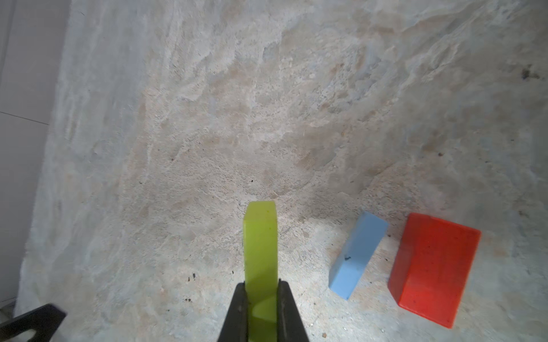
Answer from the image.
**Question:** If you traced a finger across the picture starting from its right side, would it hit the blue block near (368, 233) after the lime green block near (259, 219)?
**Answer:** no

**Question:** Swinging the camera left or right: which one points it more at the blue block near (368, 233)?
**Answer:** right

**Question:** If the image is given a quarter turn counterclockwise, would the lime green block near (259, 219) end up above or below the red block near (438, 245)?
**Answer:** below

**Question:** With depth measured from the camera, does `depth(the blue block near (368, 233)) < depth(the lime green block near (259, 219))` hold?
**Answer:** no

